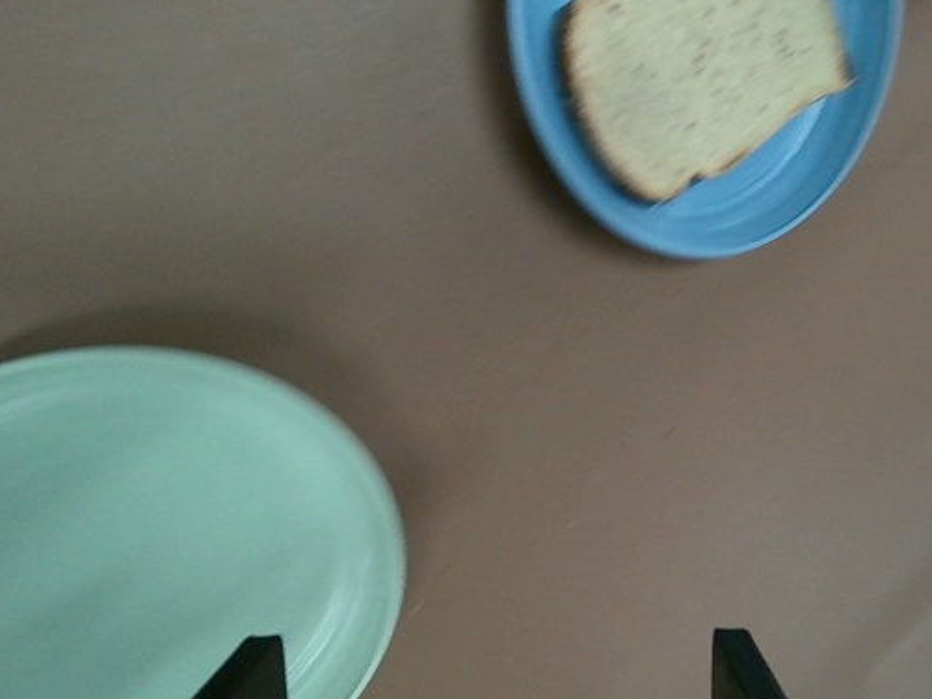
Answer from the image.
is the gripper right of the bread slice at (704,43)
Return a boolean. False
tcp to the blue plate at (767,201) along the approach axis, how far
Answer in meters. 0.194 m.
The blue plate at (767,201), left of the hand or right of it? Right.
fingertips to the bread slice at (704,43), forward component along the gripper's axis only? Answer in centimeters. 15.8 cm.
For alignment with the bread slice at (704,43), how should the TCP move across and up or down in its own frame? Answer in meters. Right 0.076 m, up 0.191 m.
